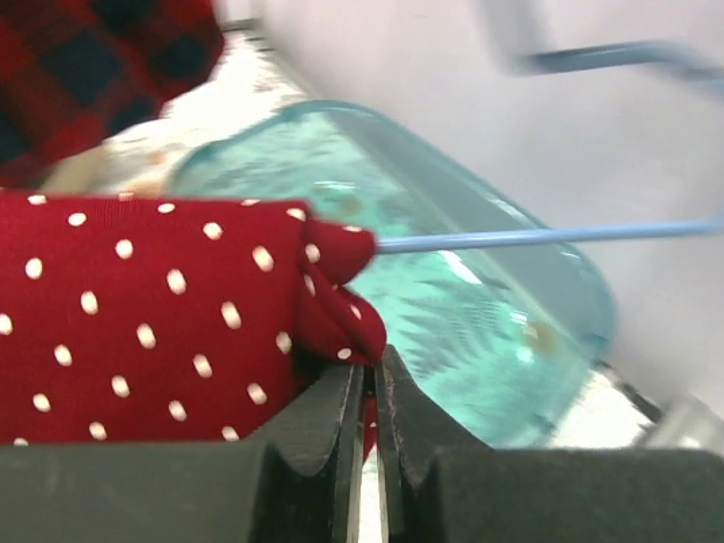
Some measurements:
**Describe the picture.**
A dark gripper is at a piece of polka-dot fabric by a thin blue bar, with a translucent teal container, a checked cloth and a pale wall behind.

**Estimate the true distance between the surface at (96, 328) and the surface at (188, 247).**
Around 0.029 m, point to point.

**Where along the depth axis is the spot @ (130, 328), counting from the camera?**
The camera is 0.126 m from the spot @ (130, 328).

**Can you measure the spot @ (130, 328) to the surface at (439, 347)?**
The distance is about 0.383 m.

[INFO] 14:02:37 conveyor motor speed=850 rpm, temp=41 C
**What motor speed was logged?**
The logged motor speed was 850 rpm.

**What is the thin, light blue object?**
It looks like part of a clothes rack or hanger.

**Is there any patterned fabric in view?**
Yes, there is.

